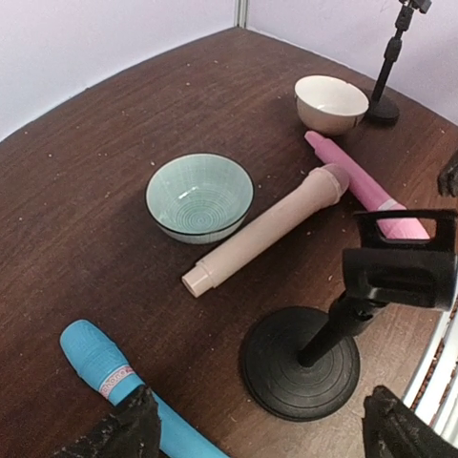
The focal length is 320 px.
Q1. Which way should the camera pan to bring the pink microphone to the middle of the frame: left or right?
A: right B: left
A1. A

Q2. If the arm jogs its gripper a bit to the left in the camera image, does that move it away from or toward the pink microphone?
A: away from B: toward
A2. A

